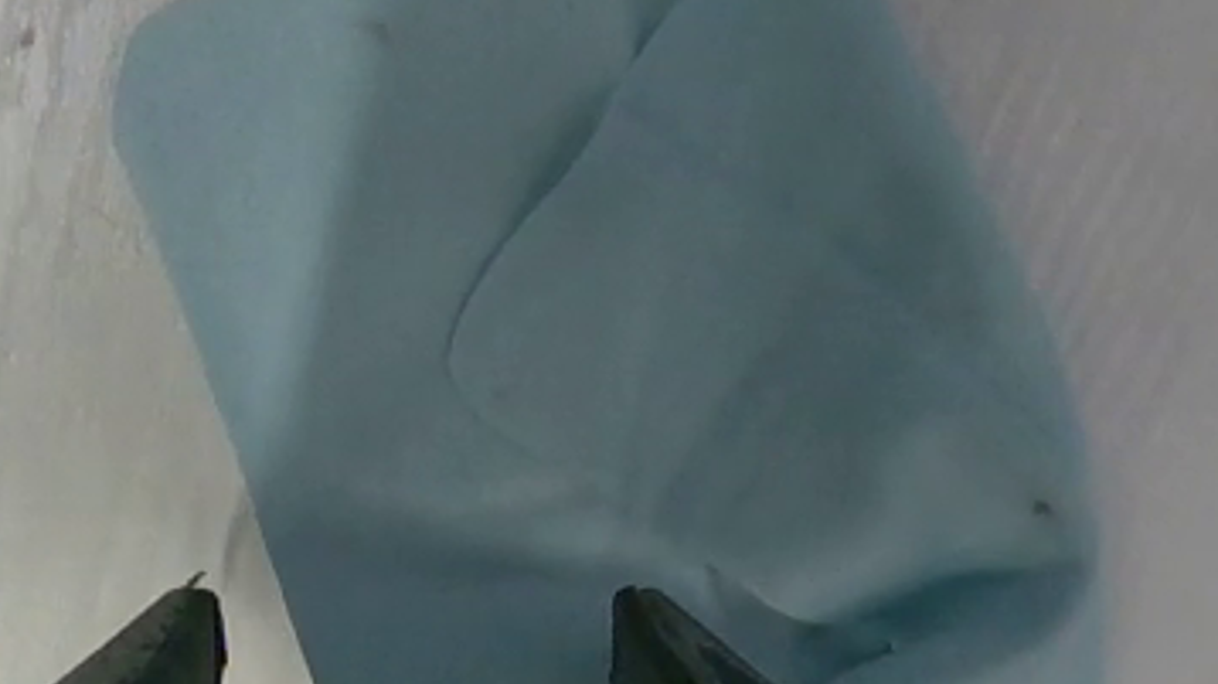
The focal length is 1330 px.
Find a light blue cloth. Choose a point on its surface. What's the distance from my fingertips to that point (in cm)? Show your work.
Where the fingertips would meet: at (415, 614), depth ≈ 14.9 cm
Light blue cloth: at (593, 270), depth ≈ 13.8 cm
Forward = object depth - fingertip depth = 13.8 - 14.9 = -1.1 cm
Right of the fingertips ≈ 1.9 cm
Down from the fingertips ≈ -3.7 cm
Total distance = √(forward² + right² + down²) = √((-1.1)² + 1.9² + (-3.7)²) = 4.3 cm
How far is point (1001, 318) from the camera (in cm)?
14.1
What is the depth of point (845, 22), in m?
0.126
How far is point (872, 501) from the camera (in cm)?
15.0
